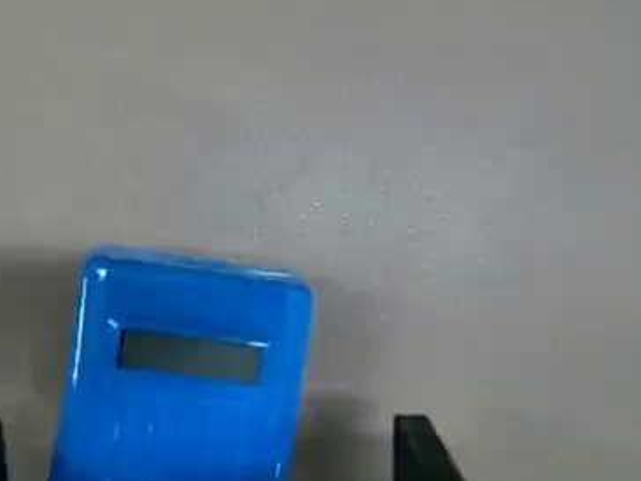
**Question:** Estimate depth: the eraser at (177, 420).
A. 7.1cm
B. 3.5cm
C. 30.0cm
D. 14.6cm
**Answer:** D

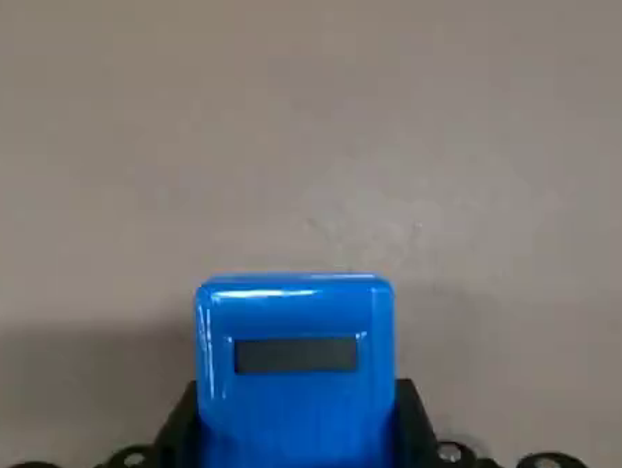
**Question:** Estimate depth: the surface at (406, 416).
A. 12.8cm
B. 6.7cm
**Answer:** A

